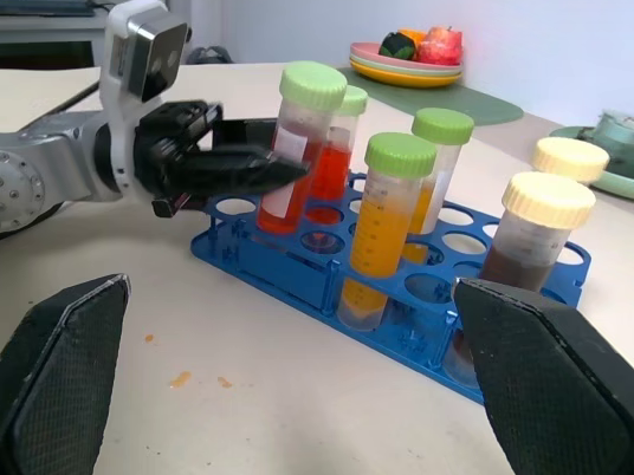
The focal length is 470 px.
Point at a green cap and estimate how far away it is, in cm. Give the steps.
Position in the image: (448, 127)
Opposite edges: (414, 121), (471, 132)
Size in pixels = √((471 − 414)² + (132 − 121)²) = 58 px
Real size ≈ 3.2 cm
Depth = focal length × real size ÷ size in pixels = 470 × 3.2 ÷ 58 = 25.9 cm
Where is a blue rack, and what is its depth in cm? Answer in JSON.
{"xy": [301, 268], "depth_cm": 28.4}
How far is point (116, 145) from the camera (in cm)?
27.5
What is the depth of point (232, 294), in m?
0.31
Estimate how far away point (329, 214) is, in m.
0.33
